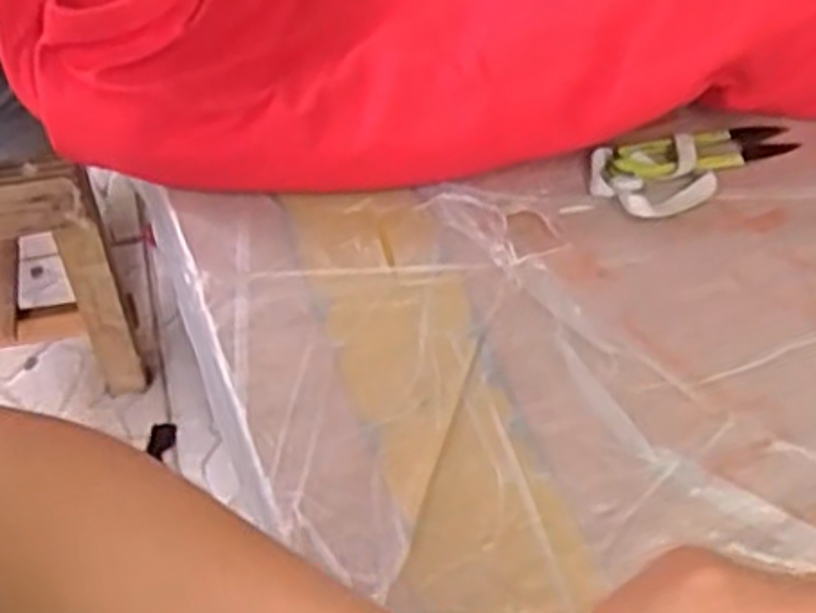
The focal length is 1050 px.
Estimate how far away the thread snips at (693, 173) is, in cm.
54.0
